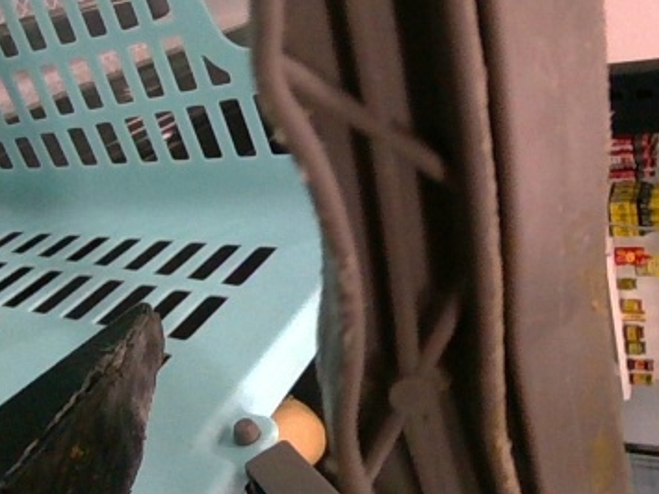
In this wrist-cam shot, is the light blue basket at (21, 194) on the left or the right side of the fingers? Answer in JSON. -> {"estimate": "left"}
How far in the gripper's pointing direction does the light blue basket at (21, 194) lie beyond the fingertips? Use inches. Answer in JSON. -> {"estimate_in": 8.0}
